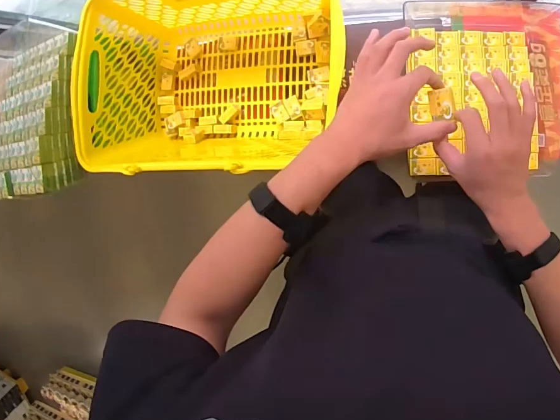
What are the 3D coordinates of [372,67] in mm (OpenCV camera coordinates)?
(91, -149, 379)

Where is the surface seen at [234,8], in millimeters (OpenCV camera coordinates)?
(-111, -363, 656)

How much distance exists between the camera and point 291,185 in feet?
1.25

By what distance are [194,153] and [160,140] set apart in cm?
9.0

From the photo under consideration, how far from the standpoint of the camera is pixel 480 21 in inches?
22.28

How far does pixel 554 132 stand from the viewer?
0.58 metres

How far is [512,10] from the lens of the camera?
53.6cm

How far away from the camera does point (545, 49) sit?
531 mm

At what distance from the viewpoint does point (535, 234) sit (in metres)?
0.35

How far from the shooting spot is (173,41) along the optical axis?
78.6cm

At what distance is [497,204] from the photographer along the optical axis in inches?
14.19

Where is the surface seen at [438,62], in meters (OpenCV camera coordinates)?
(0.252, -0.249, 0.573)

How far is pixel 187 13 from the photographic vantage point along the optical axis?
0.68 m
